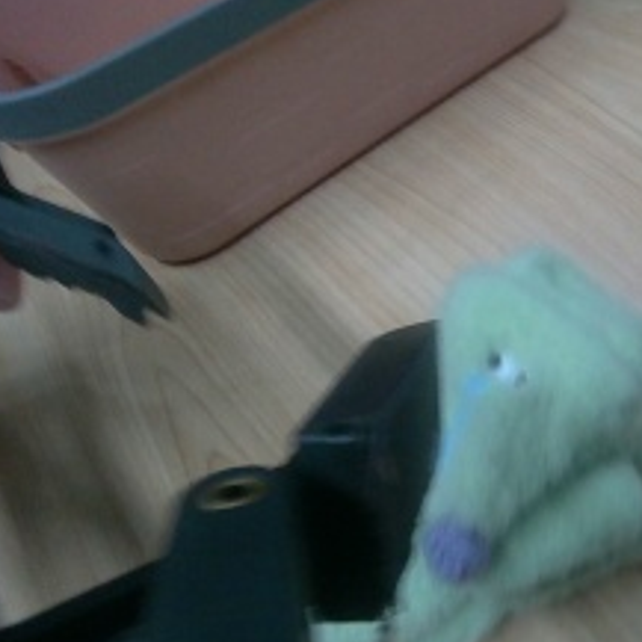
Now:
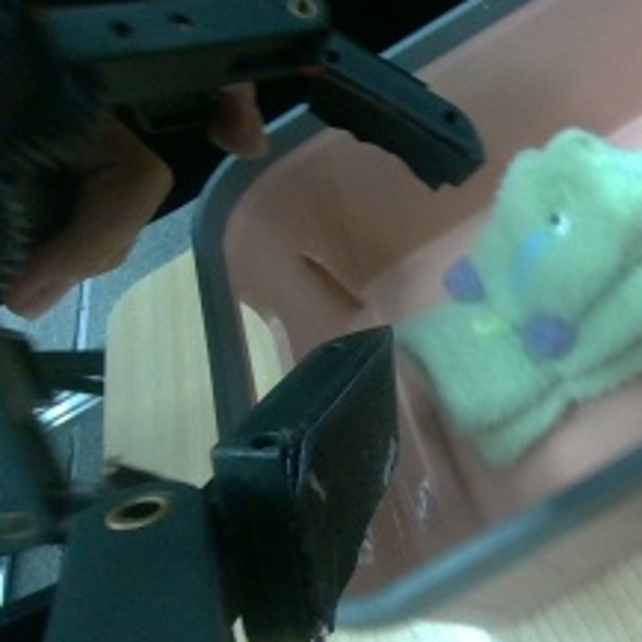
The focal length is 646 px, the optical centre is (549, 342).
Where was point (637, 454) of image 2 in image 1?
out of view
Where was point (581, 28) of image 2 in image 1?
out of view
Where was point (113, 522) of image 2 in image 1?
on the gripper
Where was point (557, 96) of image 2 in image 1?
out of view
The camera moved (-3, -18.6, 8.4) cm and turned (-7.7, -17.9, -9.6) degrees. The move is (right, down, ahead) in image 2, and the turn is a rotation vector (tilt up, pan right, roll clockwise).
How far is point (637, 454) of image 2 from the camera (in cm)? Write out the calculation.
Same point in image 1: out of view, so can't triangulate
Estimated depth: about 13.6 cm
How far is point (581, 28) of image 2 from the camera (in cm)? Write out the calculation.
Same point in image 1: out of view, so can't triangulate
Estimated depth: about 26.4 cm
